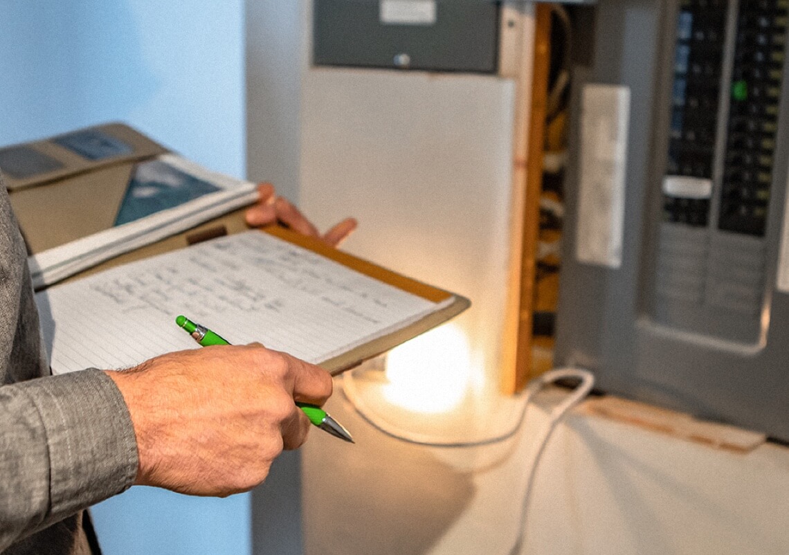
> Where along the depth axis is the rolled shirt cuff at (85, 438), counting from the camera?
29.1 in
> distance from camera to the lined notepad paper at (223, 304)?
37.4 in
> quick q: the green pen at (308, 407) under 50 in from the cam? Write 1 for yes and 0 for no.
1
> How distant is the green pen at (308, 407) from the lined notepad paper at (223, 304)?
5.4 in
> Is the spot at pixel (746, 95) at a shallower depth than the spot at pixel (110, 385)? Write 1 for yes and 0 for no.
0
> how far away is the spot at pixel (430, 70) from the camera in this shot
47.5 in
> Distance from the rolled shirt cuff at (85, 438) to the spot at pixel (430, 70)?
22.8 in
